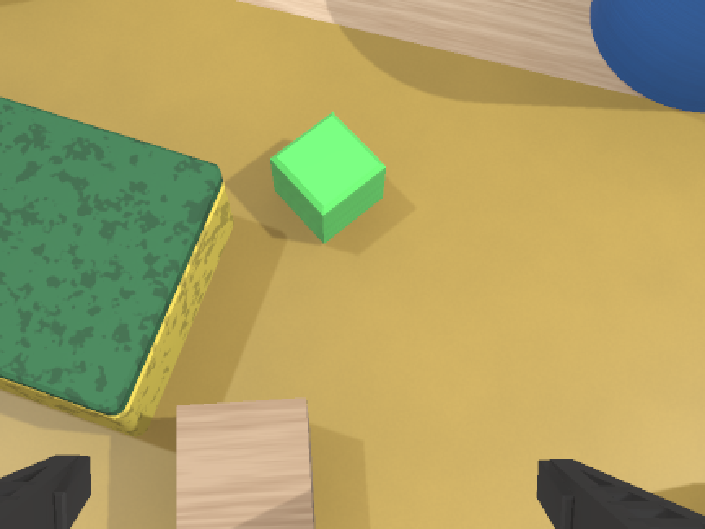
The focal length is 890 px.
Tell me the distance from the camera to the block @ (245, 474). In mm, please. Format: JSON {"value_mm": 194}
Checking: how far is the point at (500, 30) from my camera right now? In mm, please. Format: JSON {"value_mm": 274}
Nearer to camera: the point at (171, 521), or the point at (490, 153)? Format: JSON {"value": "point at (171, 521)"}
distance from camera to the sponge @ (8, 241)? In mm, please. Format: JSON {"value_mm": 209}
